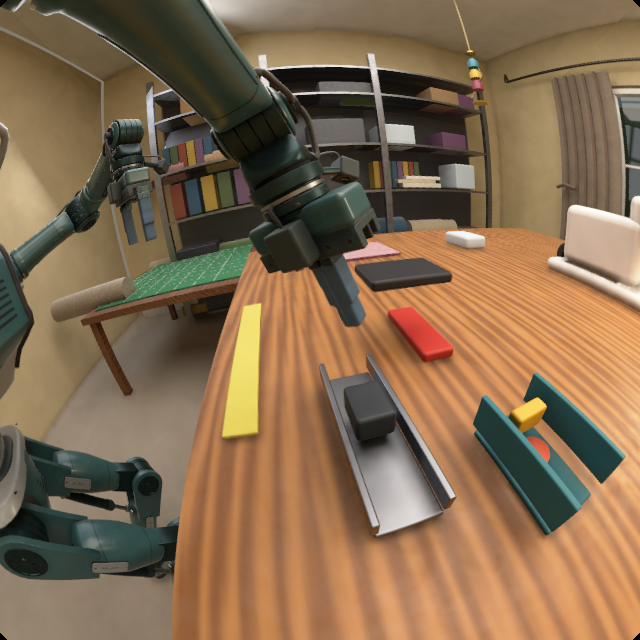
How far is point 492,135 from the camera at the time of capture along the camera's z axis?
2.792m

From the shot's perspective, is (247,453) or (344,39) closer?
(247,453)

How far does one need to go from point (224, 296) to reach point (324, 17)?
3.490m

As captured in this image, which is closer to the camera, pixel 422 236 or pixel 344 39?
pixel 422 236

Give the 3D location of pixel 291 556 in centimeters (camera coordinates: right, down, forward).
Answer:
(-2.6, 21.4, 17.7)

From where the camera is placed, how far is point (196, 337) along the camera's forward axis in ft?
7.710

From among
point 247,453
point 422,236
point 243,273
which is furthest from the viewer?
point 422,236

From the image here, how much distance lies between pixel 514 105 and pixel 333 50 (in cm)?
257.5

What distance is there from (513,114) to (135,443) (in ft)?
17.621

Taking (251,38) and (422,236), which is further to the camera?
(251,38)

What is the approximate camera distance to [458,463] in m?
0.242

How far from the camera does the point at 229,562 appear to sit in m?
0.169

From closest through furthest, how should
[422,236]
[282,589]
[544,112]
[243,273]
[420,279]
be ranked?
[282,589] → [420,279] → [243,273] → [422,236] → [544,112]

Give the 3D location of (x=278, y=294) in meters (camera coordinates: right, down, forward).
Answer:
(-0.122, -0.075, 0.783)

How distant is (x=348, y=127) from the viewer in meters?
2.167

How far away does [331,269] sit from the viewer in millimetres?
243

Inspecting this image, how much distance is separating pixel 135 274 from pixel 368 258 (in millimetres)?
3135

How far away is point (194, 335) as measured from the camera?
94.20 inches

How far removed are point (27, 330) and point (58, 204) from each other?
260.5 cm

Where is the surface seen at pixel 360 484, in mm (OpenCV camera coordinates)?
(35, 143, 204)

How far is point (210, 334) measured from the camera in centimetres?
237.4

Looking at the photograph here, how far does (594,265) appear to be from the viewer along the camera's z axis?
0.569 meters

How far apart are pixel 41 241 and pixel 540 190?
441.2 cm
